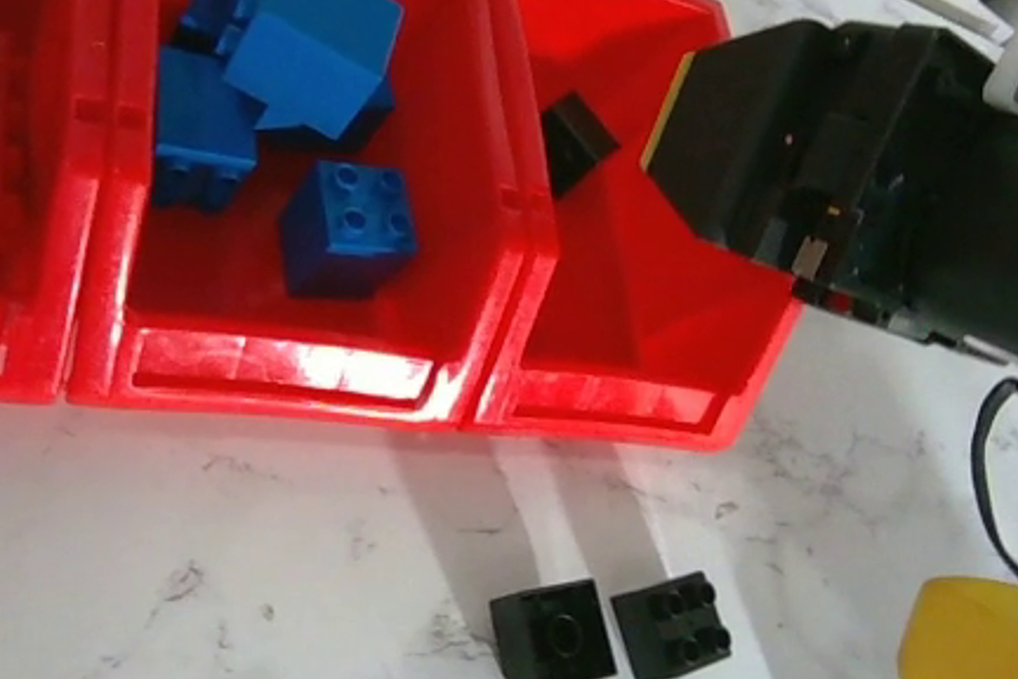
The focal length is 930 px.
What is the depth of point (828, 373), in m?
0.453
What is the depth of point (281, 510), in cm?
29.1
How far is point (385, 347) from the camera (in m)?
0.278
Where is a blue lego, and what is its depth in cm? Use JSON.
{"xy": [347, 225], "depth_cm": 28.8}
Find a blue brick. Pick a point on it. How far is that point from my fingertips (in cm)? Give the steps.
Where the fingertips would meet: at (439, 620), depth ≈ 9.5 cm
Blue brick: at (309, 41), depth ≈ 25.1 cm
Forward = object depth − fingertip depth = 25.1 − 9.5 = 15.6 cm
Right of the fingertips ≈ -3.4 cm
Down from the fingertips ≈ -10.9 cm
Total distance = √(forward² + right² + down²) = √(15.6² + (-3.4)² + (-10.9)²) = 19.3 cm
